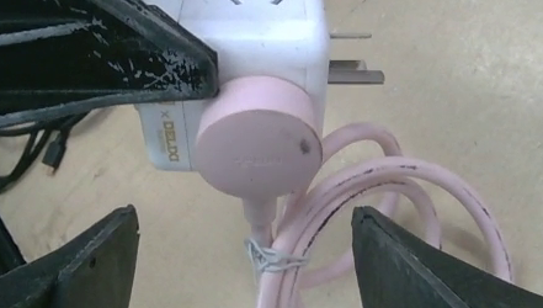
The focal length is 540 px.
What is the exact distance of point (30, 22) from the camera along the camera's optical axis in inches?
5.04

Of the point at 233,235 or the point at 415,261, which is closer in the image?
the point at 415,261

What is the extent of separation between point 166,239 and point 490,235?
19.3cm

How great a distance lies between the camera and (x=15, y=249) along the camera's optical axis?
0.421 m

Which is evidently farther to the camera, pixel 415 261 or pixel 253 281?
pixel 253 281

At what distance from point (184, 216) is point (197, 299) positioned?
0.171ft

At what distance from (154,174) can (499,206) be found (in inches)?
8.50

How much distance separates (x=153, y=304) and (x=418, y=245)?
0.246 meters

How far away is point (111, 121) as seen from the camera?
1.316 feet

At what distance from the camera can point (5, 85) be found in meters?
0.139

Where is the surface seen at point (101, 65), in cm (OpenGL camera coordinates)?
(-4.4, 2.3, -13.6)

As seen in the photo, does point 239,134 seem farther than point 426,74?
No

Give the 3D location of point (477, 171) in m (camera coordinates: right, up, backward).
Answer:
(0.091, -0.008, -0.241)

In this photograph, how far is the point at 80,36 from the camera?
0.130m

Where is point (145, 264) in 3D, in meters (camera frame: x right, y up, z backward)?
(-0.079, -0.069, -0.337)

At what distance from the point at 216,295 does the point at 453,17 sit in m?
0.194

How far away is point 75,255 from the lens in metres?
0.103

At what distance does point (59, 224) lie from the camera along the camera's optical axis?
39.8 cm

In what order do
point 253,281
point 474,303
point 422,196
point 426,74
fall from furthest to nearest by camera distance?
point 253,281 > point 426,74 > point 422,196 > point 474,303

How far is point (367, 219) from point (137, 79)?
69 millimetres

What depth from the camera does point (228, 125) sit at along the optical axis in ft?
0.457

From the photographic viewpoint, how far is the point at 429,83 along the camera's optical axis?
267mm

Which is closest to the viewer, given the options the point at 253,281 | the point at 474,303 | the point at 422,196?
the point at 474,303
